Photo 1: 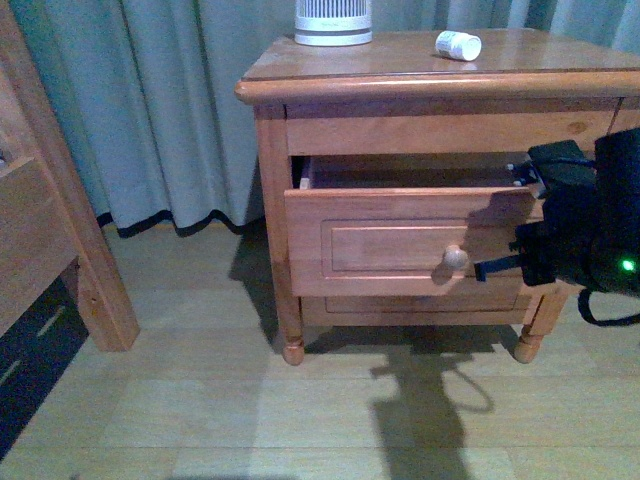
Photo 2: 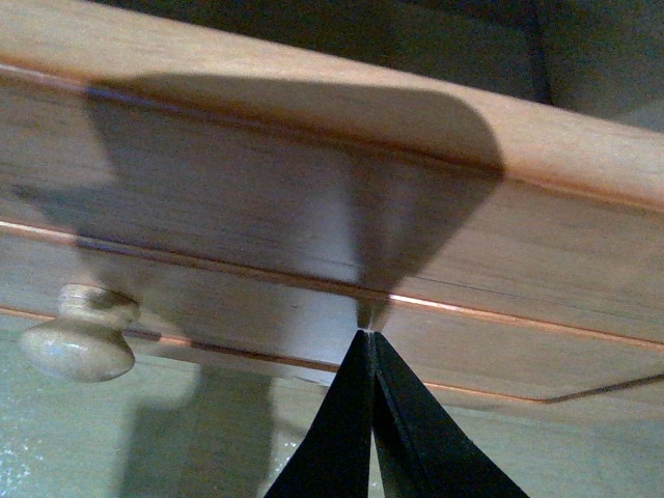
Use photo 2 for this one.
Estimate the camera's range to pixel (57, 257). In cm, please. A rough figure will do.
Its depth is about 9 cm.
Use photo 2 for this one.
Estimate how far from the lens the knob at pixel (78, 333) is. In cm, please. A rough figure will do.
Approximately 9 cm.
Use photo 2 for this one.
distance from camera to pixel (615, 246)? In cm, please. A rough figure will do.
6 cm from the camera.
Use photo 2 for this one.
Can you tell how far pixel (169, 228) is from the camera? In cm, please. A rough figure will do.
7 cm.
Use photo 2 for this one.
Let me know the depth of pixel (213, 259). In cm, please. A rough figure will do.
The camera is 8 cm from pixel (213, 259).
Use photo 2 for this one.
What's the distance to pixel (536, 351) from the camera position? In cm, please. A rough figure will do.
It's about 10 cm away.
